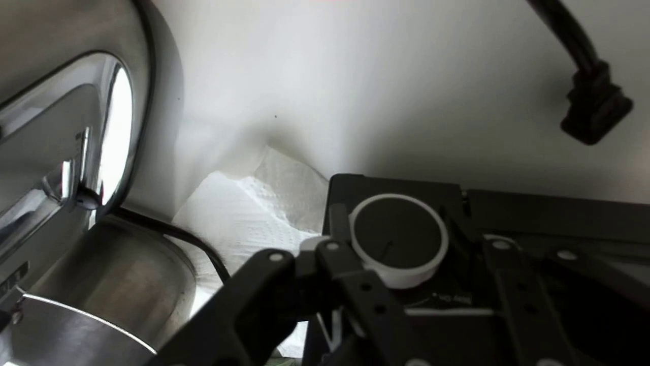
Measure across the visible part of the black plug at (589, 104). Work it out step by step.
Actual size: about 2.9 cm
Edges: (563, 129), (612, 84)
Size in pixels = sqrt((612 - 563)^2 + (129 - 84)^2) = 67 px
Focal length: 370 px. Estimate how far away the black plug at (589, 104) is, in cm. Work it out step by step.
Depth = focal length * actual size / size in pixels = 370 * 2.9 / 67 = 16.0 cm
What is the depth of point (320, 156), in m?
0.23
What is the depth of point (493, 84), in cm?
18.4
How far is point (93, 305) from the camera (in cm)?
23.1
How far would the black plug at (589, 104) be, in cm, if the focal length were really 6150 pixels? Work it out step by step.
Depth = focal length * actual size / size in pixels = 6150 * 2.9 / 67 = 266.2 cm
